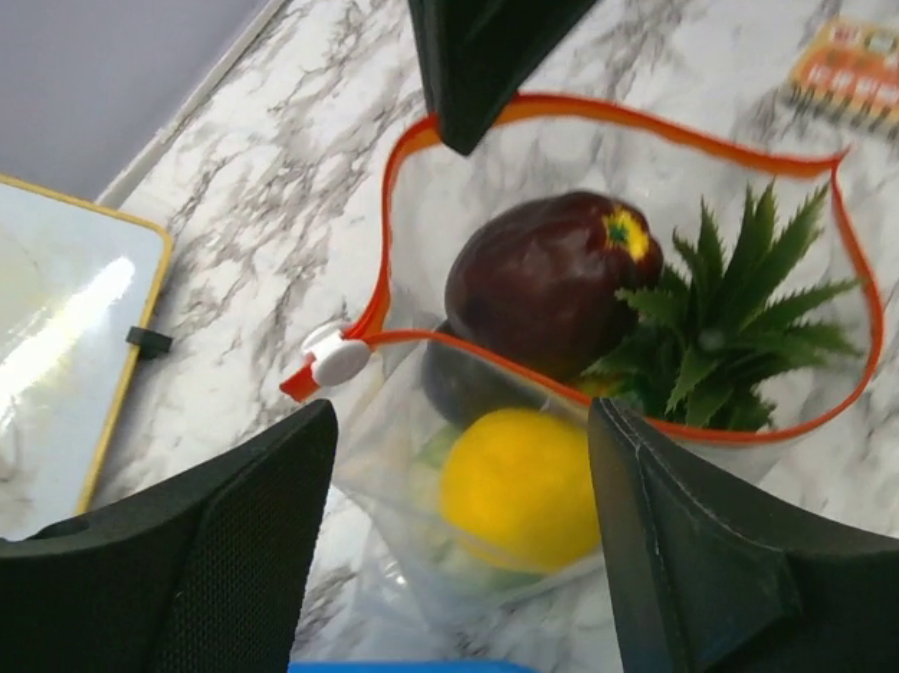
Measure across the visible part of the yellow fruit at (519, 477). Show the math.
Actual size: about 6.3 cm
Opposite edges: (519, 409), (519, 570)
Size in the image = 570 - 409 = 161 px
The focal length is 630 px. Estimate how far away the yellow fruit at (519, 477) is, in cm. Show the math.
Distance from the camera = focal length * actual size / size in the image = 630 * 6.3 / 161 = 24.7 cm
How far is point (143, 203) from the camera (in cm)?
58.7
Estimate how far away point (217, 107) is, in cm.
61.8
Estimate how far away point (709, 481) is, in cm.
9.4
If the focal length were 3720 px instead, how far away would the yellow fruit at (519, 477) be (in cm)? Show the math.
Distance from the camera = focal length * actual size / size in the image = 3720 * 6.3 / 161 = 145.6 cm
